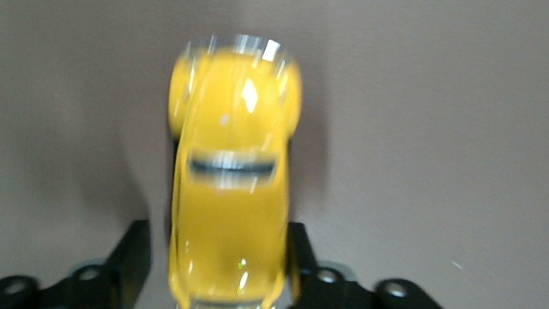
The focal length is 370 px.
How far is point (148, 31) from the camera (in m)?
0.14
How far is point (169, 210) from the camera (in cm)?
15.3
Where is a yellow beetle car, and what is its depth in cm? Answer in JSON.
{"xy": [235, 94], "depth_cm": 12.6}
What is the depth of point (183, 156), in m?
0.13
